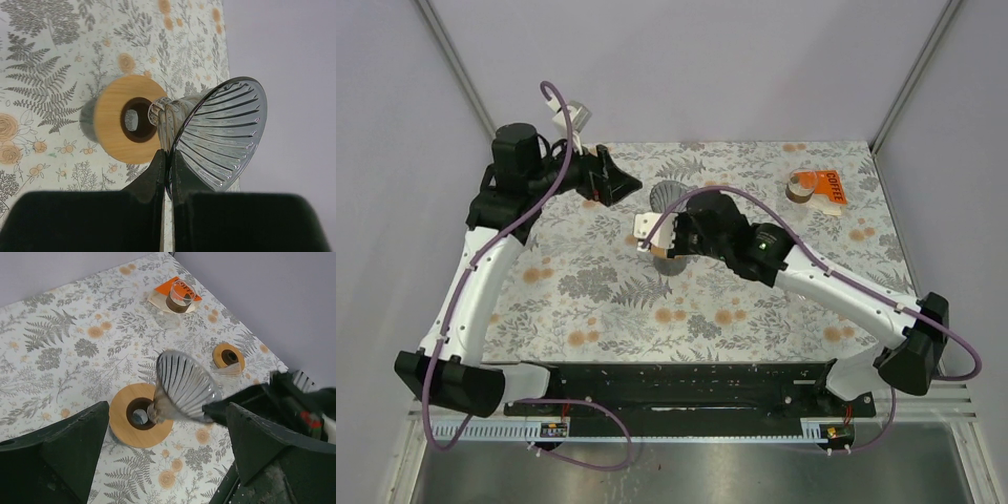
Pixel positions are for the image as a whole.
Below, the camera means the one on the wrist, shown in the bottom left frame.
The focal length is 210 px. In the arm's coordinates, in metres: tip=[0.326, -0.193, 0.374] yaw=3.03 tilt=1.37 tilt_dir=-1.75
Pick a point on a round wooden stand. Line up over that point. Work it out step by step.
Round wooden stand: pixel (126, 427)
Going straight down, the gripper lands at: (110, 461)
Error right in the image ≈ 0.005 m
Error up in the image ≈ 0.039 m
Image right, in the arm's axes = (cos(yaw), sin(yaw)) = (cos(3.03), sin(3.03)) = (-0.994, 0.111)
Image up, in the arm's axes = (-sin(yaw), cos(yaw)) = (-0.111, -0.994)
Move = error right * image right + error up * image up = 0.005 * (-0.994, 0.111) + 0.039 * (-0.111, -0.994) = (-0.009, -0.038) m
New position = tip + move = (0.326, -0.193) + (-0.009, -0.038) = (0.317, -0.231) m
Distance to move = sqrt((-0.009)^2 + (-0.038)^2) = 0.039 m
Already lined up (within 0.02 m)? 0.039 >= 0.02, so no
